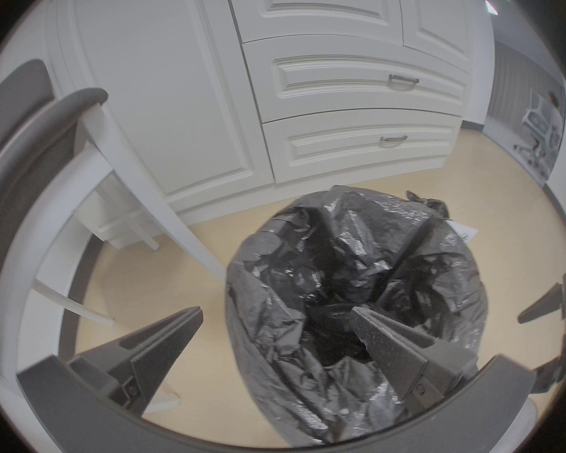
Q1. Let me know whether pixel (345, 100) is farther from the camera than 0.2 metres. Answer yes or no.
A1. Yes.

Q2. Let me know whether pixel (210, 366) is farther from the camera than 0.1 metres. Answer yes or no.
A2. Yes.

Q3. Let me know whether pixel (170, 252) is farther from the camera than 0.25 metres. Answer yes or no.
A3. Yes.

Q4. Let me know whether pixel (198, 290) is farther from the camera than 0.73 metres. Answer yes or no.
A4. No.

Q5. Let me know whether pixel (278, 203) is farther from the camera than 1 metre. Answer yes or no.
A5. No.

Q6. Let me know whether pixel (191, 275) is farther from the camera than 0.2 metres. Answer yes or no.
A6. Yes.

